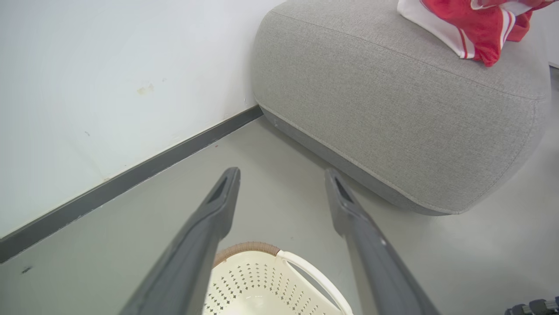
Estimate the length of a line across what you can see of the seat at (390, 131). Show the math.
Actual size ≈ 31.8 cm
Endpoints: (379, 194), (410, 22)
Apparent size = √((410 - 379)² + (194 - 22)²) = 175 px
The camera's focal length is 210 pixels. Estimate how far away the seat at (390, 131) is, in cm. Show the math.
Depth = focal length × actual size / apparent size = 210 × 31.8 / 175 = 38.2 cm
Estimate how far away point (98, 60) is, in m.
0.343
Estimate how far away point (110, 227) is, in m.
0.447
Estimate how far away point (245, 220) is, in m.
0.477
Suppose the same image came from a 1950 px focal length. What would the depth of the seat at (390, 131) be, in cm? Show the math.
Depth = focal length × actual size / apparent size = 1950 × 31.8 / 175 = 354.3 cm
